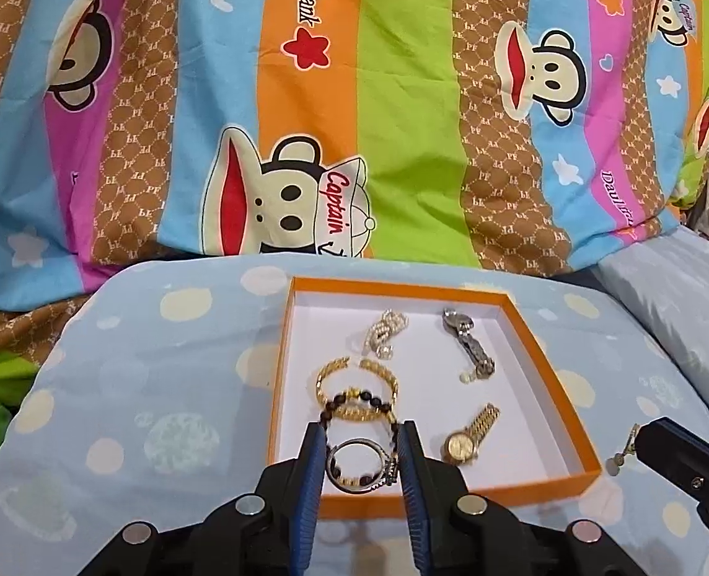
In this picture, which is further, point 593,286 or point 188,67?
point 593,286

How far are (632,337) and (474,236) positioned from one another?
0.253 m

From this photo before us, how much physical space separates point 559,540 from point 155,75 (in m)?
0.585

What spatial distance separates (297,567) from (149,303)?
32.8 cm

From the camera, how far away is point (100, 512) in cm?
15.9

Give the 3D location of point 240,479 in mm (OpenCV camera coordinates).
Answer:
(-68, 112, 199)

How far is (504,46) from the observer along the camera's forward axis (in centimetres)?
50.4

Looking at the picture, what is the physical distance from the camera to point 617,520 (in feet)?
0.593

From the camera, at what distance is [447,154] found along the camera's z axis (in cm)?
48.3

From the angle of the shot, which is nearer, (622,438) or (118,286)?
(622,438)

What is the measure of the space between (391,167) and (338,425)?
34.5 cm

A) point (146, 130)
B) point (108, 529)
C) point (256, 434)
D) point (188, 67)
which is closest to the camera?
point (108, 529)

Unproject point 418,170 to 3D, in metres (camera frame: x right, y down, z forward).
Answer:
(0.083, -0.157, 0.485)

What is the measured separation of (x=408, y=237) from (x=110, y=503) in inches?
17.26

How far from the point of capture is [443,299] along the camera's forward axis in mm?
354

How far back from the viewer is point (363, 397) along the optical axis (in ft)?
0.816

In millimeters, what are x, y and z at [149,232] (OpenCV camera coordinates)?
(-247, -73, 413)

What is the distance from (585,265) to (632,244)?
5.98 inches

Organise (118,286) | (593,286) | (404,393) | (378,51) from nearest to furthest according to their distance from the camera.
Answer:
(404,393) → (118,286) → (378,51) → (593,286)

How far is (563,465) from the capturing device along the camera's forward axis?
8.78 inches

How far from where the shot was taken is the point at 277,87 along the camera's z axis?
0.425m

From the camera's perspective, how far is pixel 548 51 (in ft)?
1.686

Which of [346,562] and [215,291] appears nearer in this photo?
[346,562]
